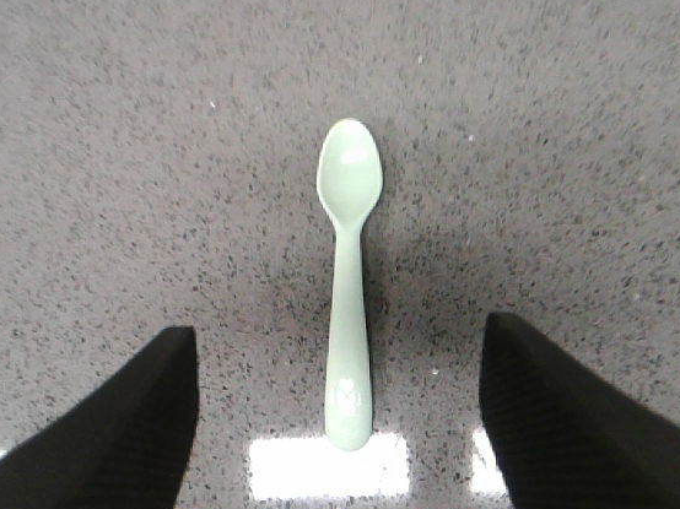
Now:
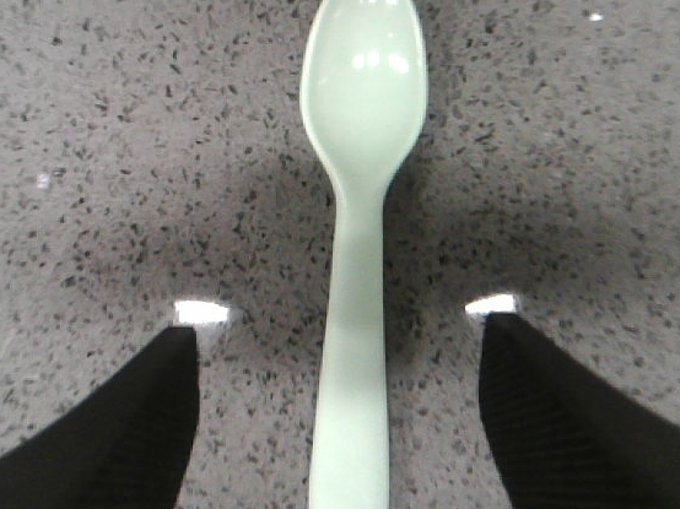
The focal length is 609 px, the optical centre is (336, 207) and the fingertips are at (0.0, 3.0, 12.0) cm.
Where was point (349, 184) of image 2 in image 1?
[341, 221]
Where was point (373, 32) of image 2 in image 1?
[352, 147]
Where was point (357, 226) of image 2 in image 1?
[346, 242]
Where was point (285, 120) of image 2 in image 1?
[310, 199]
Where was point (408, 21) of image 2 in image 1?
[369, 142]
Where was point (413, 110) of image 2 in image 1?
[374, 183]
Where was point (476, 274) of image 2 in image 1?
[418, 275]
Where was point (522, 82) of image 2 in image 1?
[434, 172]
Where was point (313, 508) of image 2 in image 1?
[327, 411]
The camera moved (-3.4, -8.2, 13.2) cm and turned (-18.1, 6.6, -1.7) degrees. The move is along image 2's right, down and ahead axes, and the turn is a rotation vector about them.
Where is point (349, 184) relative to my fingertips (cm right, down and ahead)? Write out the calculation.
Match in image 1: (341, 221)
Lens distortion: small
With the camera's turn undone = (341, 221) rotated by (18.1, -6.6, 1.7) degrees = (271, 22)
Shift in y = 22 - 184 = -162 px
Pixels from centre = 22 - 207 = -185 px
Depth = (focal length × move down - pixels from centre × move ahead) / shift = (609 × (-8.2) - (-185) × 13.2) / (-162) = (-4993.8 - (-2442)) / (-162) = -2551.8 / (-162) = 15.8 cm
Right of the camera = (x - centre x) × depth / focal length = (349 - 336) × 15.8 / 609 = 0.3 cm
Down from the camera = (y - centre y) × depth / focal length = (184 - 207) × 15.8 / 609 = -0.6 cm
Offset = (right, down, depth) - fingertips = (0.3, -0.6, 15.8) - (0.0, 3.0, 12.0) = (0.3, -3.6, 3.8) cm
Between the fingers? no
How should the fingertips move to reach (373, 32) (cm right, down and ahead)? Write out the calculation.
Match in image 1: (352, 147)
Lens distortion: small
With the camera's turn undone = (352, 147) rotated by (18.1, -6.6, 1.7) degrees = (284, -62)
Shift in y = -62 - 32 = -94 px
Pixels from centre = -62 - 207 = -269 px
Depth = (focal length × move down - pixels from centre × move ahead) / shift = (609 × (-8.2) - (-269) × 13.2) / (-94) = (-4993.8 - (-3550.8)) / (-94) = -1443 / (-94) = 15.4 cm
Right of the camera = (x - centre x) × depth / focal length = (373 - 336) × 15.4 / 609 = 0.9 cm
Down from the camera = (y - centre y) × depth / focal length = (32 - 207) × 15.4 / 609 = -4.4 cm
Offset = (right, down, depth) - fingertips = (0.9, -4.4, 15.4) - (0.0, 3.0, 12.0) = (0.9, -7.4, 3.4) cm
Between the fingers? no
